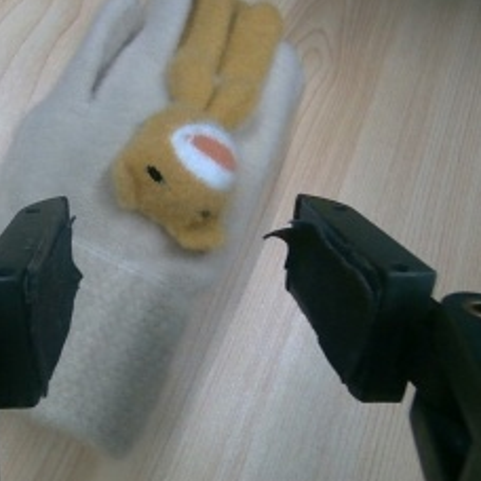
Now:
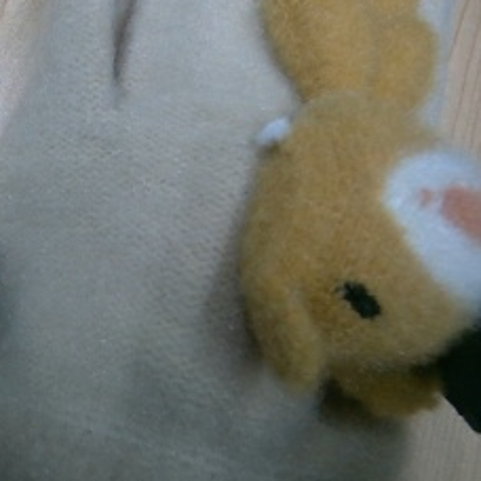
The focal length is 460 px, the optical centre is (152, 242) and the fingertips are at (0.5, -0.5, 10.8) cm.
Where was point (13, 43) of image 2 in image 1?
[49, 79]
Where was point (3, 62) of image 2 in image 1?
[42, 88]
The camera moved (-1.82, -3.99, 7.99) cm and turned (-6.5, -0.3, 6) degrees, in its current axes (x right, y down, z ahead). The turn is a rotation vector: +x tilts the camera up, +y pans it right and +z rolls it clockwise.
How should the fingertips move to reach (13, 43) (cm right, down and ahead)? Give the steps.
Match in image 1: (49, 79)
Lens distortion: small
Corrected for the turn = (49, 79) rotated by (6.5, 0.3, -6) degrees = (27, 30)
Parallax in x = 27 - 13 = 14 px
Pixels from centre = 27 - 152 = -125 px
Depth = (focal length * move right - pixels from centre * move ahead) / parallax = (460 * (-1.82) - (-125) * 7.99) / 14 = (-837.2 - (-998.75)) / 14 = 161.55 / 14 = 11.5 cm
Right of the camera = (x - centre x) * depth / focal length = (13 - 152) * 11.5 / 460 = -3.5 cm
Down from the camera = (y - centre y) * depth / focal length = (43 - 242) * 11.5 / 460 = -5.0 cm
Offset = (right, down, depth) - fingertips = (-3.5, -5.0, 11.5) - (0.5, -0.5, 10.8) = (-4.0, -4.5, 0.7) cm
Between the fingers? no
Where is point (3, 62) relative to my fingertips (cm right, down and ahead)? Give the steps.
Match in image 1: (42, 88)
Lens distortion: small
Corrected for the turn = (42, 88) rotated by (6.5, 0.3, -6) degrees = (21, 41)
Parallax in y = 41 - 62 = -21 px
Pixels from centre = 41 - 242 = -201 px
Depth = (focal length * move down - pixels from centre * move ahead) / parallax = (460 * (-3.99) - (-201) * 7.99) / (-21) = (-1835.4 - (-1605.99)) / (-21) = -229.41 / (-21) = 10.9 cm
Right of the camera = (x - centre x) * depth / focal length = (3 - 152) * 10.9 / 460 = -3.5 cm
Down from the camera = (y - centre y) * depth / focal length = (62 - 242) * 10.9 / 460 = -4.3 cm
Offset = (right, down, depth) - fingertips = (-3.5, -4.3, 10.9) - (0.5, -0.5, 10.8) = (-4.0, -3.8, 0.1) cm
Between the fingers? no
